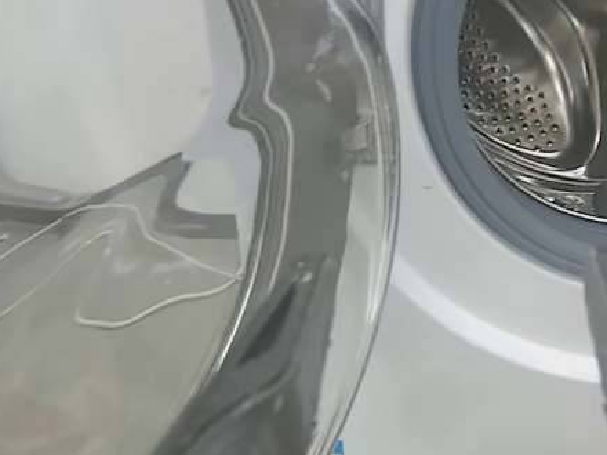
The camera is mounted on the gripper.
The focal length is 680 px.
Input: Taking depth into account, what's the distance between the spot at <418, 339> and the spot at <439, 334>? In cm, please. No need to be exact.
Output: About 2 centimeters
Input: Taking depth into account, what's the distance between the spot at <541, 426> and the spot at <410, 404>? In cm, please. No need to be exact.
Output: About 11 centimeters
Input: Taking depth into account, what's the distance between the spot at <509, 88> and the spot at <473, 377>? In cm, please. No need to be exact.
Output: About 41 centimeters
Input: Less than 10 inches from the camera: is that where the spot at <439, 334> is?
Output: Nope
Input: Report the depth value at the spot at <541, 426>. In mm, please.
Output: About 532 millimeters
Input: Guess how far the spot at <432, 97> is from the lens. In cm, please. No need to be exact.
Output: About 45 centimeters
